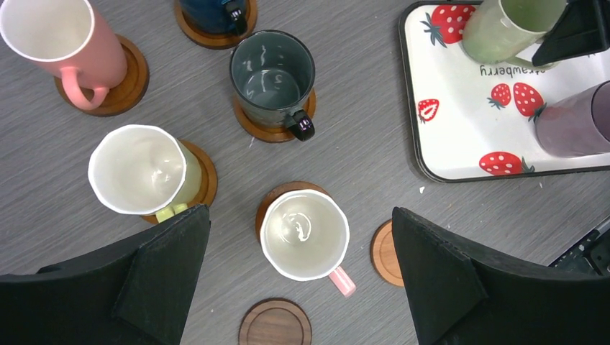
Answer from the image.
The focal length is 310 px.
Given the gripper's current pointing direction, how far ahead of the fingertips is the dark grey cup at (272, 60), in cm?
27.4 cm
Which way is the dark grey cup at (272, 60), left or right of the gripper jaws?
Left
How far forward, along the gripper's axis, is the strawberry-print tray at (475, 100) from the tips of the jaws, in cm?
29.1 cm
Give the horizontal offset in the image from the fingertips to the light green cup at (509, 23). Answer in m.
0.251 m to the right
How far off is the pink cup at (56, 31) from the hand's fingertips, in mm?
357 mm
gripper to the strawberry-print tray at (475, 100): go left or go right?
Right
